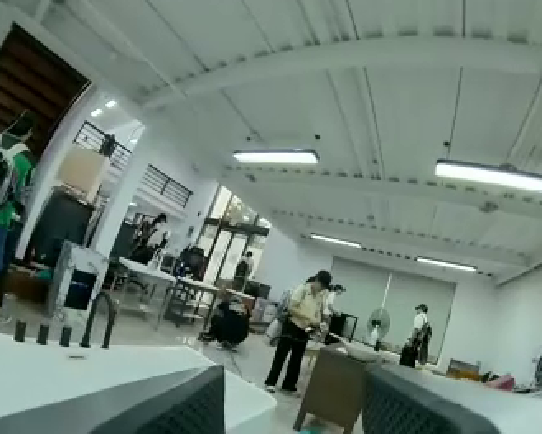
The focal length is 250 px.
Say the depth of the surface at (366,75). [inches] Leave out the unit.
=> 72.5
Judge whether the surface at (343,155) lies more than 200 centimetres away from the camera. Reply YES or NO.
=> YES
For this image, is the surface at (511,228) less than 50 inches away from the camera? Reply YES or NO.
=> NO
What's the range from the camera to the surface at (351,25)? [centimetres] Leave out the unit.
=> 150.6
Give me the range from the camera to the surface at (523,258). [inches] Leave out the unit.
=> 121.9
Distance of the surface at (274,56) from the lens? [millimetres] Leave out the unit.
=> 1968
